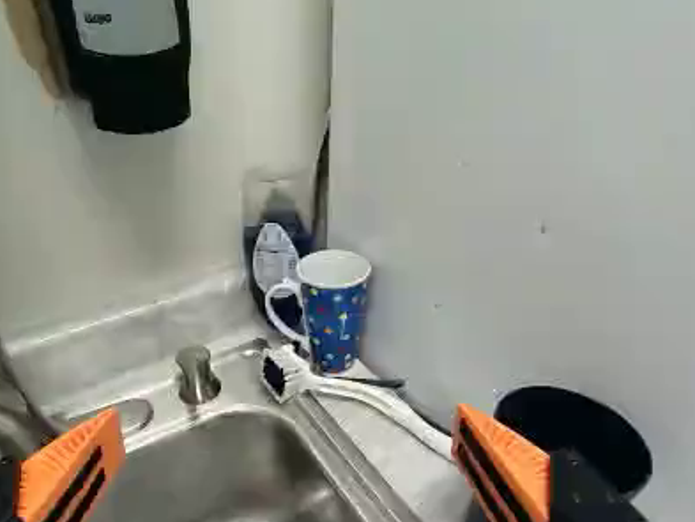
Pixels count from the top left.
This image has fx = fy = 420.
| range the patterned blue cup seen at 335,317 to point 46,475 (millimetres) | 397 |
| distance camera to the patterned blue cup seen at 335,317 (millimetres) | 500 |
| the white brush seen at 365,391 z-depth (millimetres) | 497 |
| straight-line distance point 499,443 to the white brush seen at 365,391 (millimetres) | 362 |
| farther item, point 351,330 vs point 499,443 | point 351,330 |
